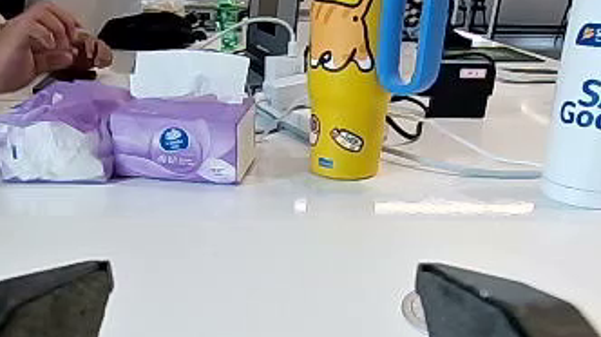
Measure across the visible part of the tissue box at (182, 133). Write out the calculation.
True size: about 7.2 cm
Endpoints: (182, 100), (182, 180)
Apparent size = 180 - 100 = 80 px
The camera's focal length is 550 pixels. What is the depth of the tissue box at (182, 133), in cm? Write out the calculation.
Depth = focal length * true size / apparent size = 550 * 7.2 / 80 = 49.5 cm
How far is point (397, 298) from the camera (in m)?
0.322
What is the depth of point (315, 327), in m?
0.294
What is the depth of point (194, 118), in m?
0.483
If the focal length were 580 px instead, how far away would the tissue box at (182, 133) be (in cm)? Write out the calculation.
Depth = focal length * true size / apparent size = 580 * 7.2 / 80 = 52.2 cm
